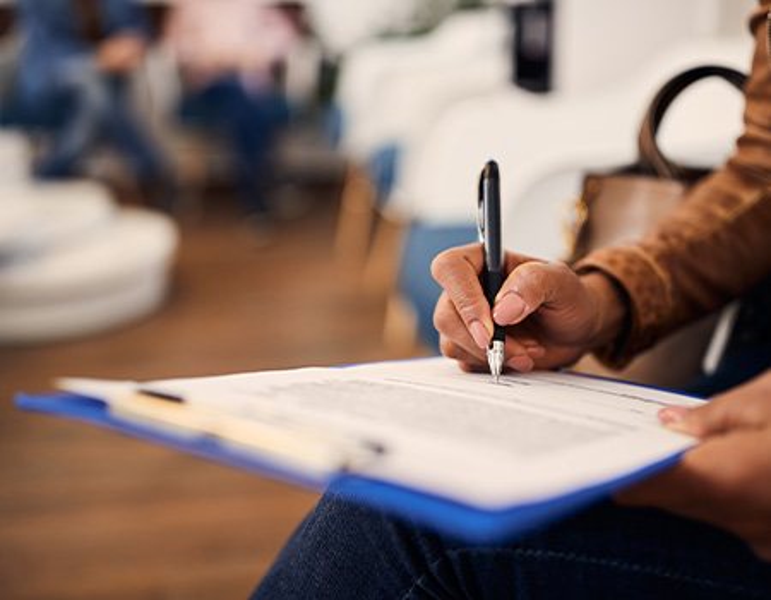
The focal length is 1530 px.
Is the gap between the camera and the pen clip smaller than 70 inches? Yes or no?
yes

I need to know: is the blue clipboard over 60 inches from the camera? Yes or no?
no

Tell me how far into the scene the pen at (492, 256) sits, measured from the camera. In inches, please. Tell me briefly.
Approximately 37.3 inches.

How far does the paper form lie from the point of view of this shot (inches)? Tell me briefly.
Around 30.3 inches.

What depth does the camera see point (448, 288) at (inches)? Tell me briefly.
Around 36.7 inches.

